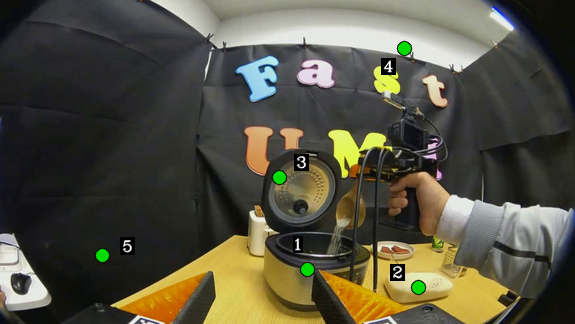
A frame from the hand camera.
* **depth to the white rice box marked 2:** 31.8 cm
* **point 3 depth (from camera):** 52.5 cm
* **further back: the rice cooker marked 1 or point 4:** point 4
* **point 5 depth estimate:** 48.9 cm
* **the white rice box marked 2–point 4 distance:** 176.6 cm
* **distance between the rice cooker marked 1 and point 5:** 78.7 cm
